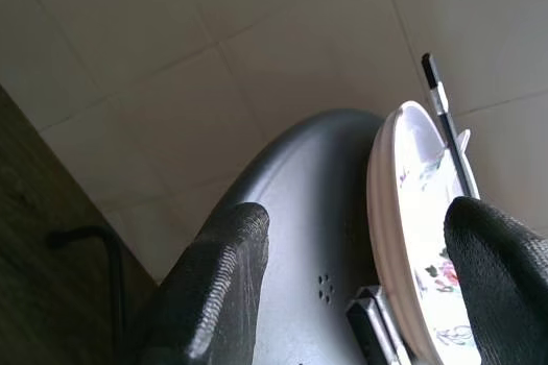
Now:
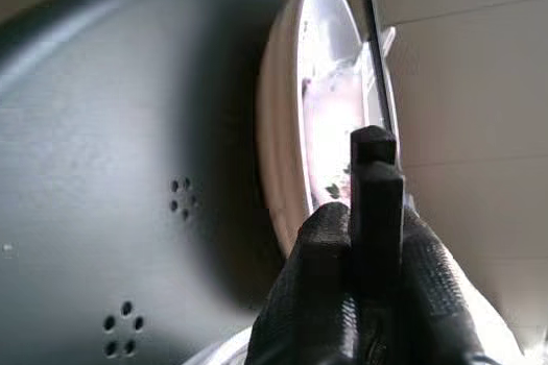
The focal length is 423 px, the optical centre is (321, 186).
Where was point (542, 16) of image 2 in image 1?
out of view
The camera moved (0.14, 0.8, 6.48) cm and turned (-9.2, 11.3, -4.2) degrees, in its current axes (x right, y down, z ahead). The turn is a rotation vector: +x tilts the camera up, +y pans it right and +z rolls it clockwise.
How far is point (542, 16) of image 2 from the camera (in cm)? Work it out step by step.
Match in image 1: out of view, so can't triangulate
Depth ~ 42.7 cm
